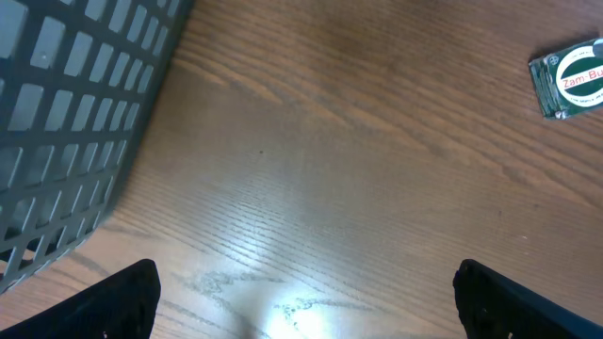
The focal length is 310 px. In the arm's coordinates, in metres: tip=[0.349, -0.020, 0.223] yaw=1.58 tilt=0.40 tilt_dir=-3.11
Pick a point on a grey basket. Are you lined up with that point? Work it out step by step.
Grey basket: pixel (87, 50)
Spot straight below the gripper: (305, 189)
Offset right in the picture ≈ -0.132 m
Offset up in the picture ≈ 0.098 m
Picture right, in the arm's axes = (cos(yaw), sin(yaw)) = (cos(1.58), sin(1.58)) = (-0.009, 1.000)
Picture up, in the arm's axes = (-sin(yaw), cos(yaw)) = (-1.000, -0.009)
Move = offset right × picture right + offset up × picture up = -0.132 × (-0.009, 1.000) + 0.098 × (-1.000, -0.009) = (-0.097, -0.133) m
New position = tip + move = (0.349, -0.020) + (-0.097, -0.133) = (0.252, -0.153) m
Distance to move = √((-0.097)² + (-0.133)²) = 0.165 m
Lined up (within 0.02 m)? 0.165 ≥ 0.02, so no
